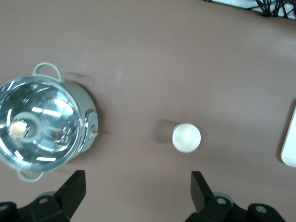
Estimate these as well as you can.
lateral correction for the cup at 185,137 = Right by 110 millimeters.
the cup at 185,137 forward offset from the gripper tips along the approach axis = 323 millimeters.
